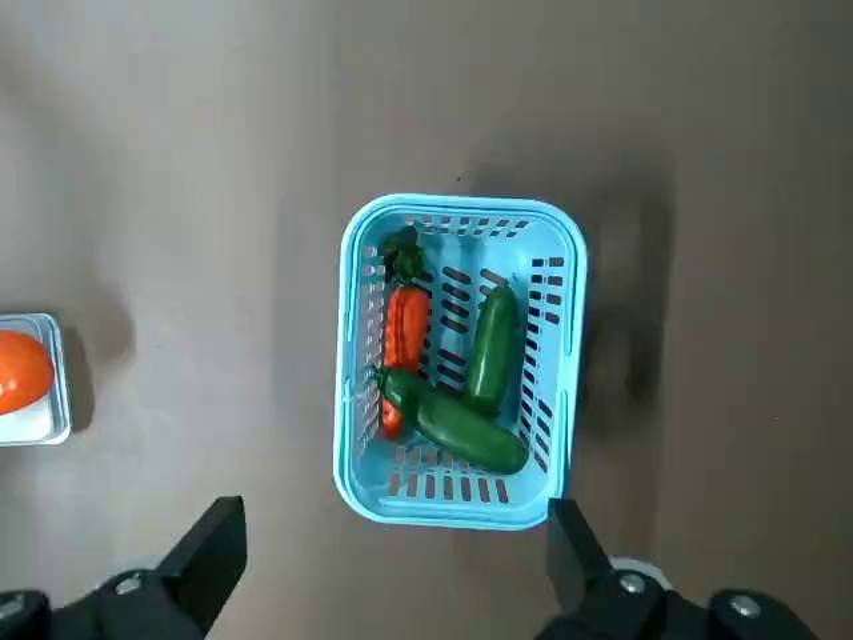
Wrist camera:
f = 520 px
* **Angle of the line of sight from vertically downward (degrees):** 6
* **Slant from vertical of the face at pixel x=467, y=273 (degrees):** 89
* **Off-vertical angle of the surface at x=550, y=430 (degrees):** 5
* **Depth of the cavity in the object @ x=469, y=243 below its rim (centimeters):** 15.9
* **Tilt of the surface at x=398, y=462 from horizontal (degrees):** 86
